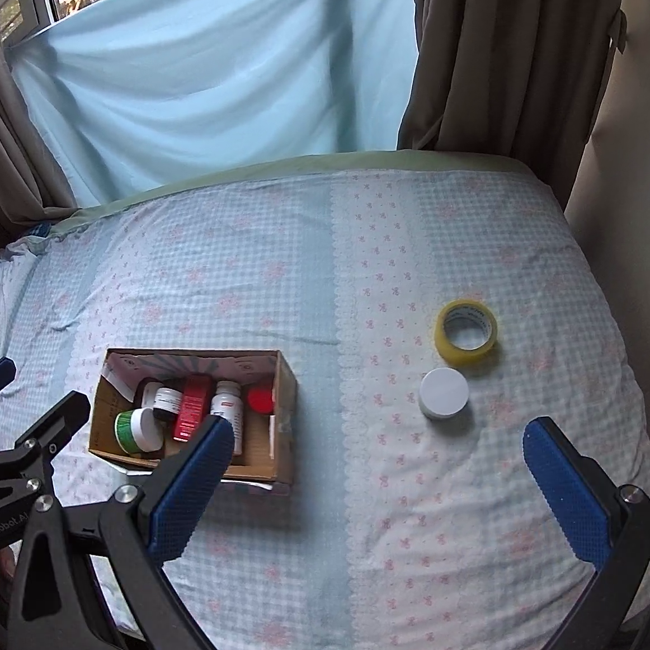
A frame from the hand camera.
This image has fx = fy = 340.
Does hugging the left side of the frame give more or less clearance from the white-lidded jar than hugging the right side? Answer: more
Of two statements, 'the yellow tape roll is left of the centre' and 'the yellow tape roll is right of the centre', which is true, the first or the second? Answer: the second
